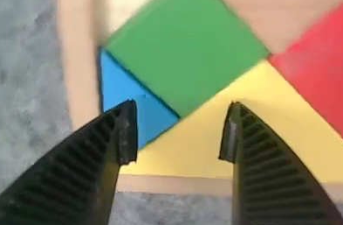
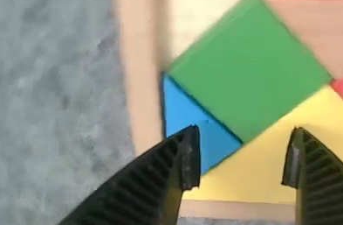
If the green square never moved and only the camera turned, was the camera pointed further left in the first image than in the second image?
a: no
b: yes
a
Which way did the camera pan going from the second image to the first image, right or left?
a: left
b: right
b
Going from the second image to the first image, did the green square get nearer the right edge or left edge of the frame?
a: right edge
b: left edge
b
